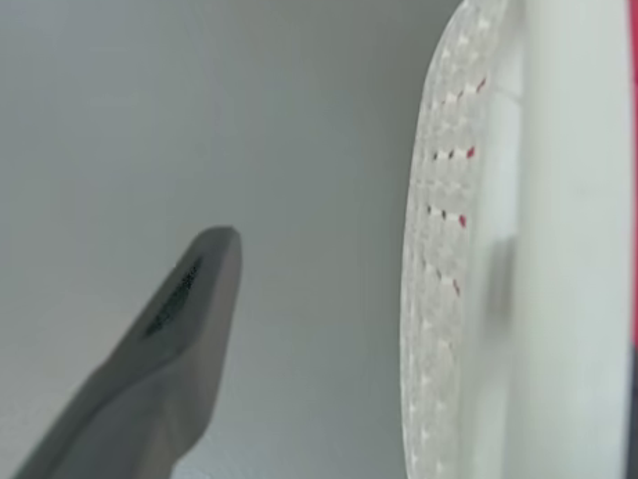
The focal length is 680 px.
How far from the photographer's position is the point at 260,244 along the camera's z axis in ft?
0.78

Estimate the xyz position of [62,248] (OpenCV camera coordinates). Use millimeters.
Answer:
(-88, 3, 236)

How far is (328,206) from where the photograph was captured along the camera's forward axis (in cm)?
23.6

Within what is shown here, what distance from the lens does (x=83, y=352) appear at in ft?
0.79

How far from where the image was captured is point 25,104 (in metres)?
0.23

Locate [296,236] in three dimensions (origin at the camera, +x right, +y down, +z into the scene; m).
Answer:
(-0.008, -0.002, 0.237)

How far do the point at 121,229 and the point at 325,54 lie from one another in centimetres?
9.2

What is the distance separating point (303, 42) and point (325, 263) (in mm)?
77

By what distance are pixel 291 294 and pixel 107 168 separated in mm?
76

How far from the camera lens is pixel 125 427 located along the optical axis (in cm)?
7.7

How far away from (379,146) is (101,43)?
0.327ft

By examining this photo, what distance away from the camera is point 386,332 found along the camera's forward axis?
241 millimetres

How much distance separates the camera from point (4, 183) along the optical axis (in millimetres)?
233

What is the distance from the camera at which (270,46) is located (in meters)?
0.23

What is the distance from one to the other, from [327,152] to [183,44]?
0.199 ft

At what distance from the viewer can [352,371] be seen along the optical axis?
24.1 centimetres

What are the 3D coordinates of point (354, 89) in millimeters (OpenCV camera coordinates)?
(12, -52, 230)
